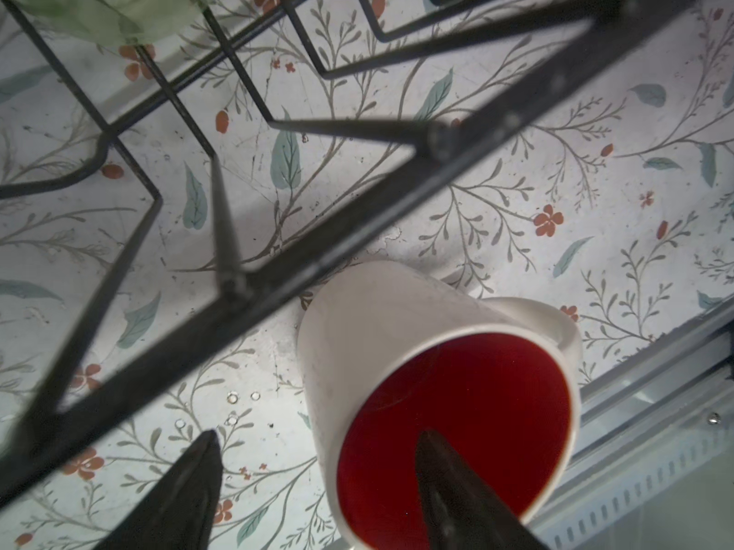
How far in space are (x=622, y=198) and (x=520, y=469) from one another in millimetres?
166

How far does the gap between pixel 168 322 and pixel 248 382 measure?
0.162ft

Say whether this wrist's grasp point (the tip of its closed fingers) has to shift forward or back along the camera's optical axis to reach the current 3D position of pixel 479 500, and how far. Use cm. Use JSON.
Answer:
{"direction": "back", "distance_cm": 2.4}

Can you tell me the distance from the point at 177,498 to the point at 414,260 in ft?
0.45

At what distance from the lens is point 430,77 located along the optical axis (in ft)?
0.49

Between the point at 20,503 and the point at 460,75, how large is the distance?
0.971ft

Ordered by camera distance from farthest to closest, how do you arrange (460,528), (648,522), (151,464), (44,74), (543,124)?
(648,522)
(543,124)
(151,464)
(44,74)
(460,528)

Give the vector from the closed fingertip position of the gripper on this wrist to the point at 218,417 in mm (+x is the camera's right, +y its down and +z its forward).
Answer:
(-65, 21, 62)

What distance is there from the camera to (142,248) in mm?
124

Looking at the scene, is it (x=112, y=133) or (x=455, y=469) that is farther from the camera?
(x=112, y=133)

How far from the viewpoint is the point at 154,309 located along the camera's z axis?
132 millimetres

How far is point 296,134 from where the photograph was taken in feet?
0.45

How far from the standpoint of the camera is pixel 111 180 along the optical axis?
0.12 m

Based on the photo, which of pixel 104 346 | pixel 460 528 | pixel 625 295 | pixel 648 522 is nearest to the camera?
pixel 460 528

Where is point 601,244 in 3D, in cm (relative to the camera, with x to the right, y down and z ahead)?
(14.0, -1.8, 21.1)

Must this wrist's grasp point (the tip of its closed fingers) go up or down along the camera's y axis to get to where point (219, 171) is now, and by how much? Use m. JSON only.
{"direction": "up", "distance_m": 0.093}

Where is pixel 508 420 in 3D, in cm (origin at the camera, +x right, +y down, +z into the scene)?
(5.6, 5.6, 13.6)

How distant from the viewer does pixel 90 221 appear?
115mm

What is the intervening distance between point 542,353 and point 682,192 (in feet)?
0.63

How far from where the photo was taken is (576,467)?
0.26m

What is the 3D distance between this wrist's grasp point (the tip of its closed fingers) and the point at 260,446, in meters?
0.10

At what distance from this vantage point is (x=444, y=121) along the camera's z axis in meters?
0.16

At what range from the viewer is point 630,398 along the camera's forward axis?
0.841ft

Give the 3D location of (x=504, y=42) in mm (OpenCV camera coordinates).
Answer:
(65, -105, 159)

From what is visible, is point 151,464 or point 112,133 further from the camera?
point 151,464
